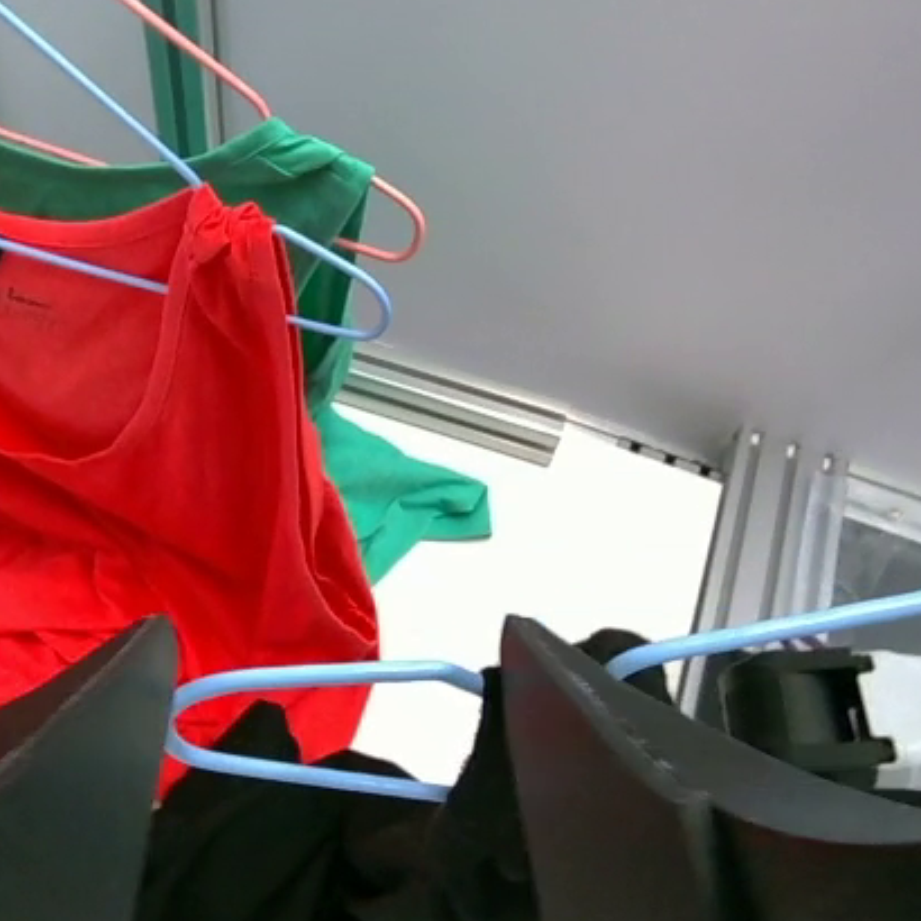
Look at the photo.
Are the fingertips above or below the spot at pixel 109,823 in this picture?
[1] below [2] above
2
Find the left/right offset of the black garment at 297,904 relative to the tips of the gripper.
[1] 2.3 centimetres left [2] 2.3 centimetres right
1
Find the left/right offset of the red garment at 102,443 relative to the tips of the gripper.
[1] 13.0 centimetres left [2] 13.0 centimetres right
1
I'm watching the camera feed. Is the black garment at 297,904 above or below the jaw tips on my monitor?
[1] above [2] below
2
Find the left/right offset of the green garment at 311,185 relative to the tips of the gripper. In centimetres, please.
1.3 centimetres left
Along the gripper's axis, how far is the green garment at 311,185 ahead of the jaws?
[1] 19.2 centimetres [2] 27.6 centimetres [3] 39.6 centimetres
2
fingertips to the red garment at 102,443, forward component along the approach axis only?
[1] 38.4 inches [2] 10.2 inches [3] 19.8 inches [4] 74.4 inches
2
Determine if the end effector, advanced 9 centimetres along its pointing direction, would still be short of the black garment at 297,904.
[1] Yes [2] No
2
